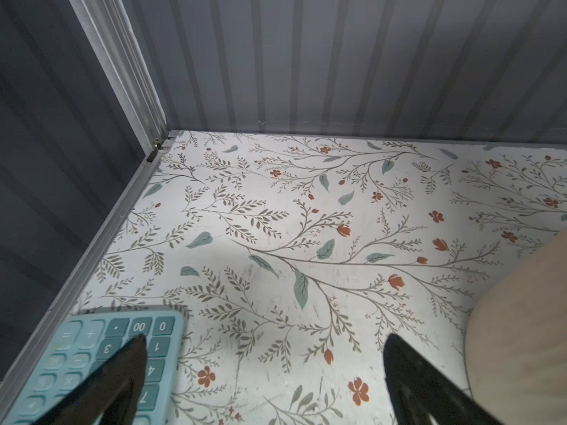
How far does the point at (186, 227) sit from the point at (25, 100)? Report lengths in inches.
Just about 8.3 in.
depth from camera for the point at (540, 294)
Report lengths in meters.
About 0.160 m from the camera.
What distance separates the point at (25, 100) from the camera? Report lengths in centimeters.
The depth is 23.3 cm.
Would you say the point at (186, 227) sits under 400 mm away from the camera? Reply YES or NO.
YES
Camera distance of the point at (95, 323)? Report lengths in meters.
It's roughly 0.207 m from the lens.
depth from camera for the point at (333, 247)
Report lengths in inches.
That's 11.1 in.
